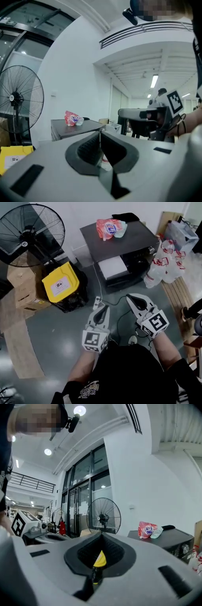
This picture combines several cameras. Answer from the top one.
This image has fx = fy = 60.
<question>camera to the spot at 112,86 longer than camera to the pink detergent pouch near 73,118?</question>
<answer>yes</answer>
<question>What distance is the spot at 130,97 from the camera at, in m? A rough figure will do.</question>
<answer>approx. 4.77 meters</answer>
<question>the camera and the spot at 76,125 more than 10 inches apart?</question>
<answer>yes</answer>
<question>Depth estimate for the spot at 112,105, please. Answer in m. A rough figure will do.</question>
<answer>approx. 2.94 meters</answer>
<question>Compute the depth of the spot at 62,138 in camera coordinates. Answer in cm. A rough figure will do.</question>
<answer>approx. 34 centimeters</answer>
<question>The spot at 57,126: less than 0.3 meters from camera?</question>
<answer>no</answer>
